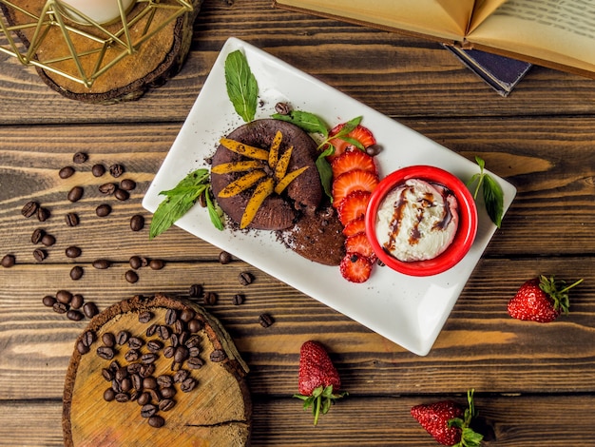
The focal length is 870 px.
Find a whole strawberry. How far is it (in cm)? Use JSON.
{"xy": [317, 379], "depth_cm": 63.7}
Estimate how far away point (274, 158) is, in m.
0.608
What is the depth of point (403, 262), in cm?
58.9
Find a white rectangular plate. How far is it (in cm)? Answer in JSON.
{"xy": [259, 249], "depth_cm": 63.1}
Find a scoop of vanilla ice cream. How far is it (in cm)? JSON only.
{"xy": [417, 221], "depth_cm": 58.1}
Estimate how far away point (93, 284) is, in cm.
66.7
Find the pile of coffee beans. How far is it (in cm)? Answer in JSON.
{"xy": [145, 360], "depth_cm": 64.2}
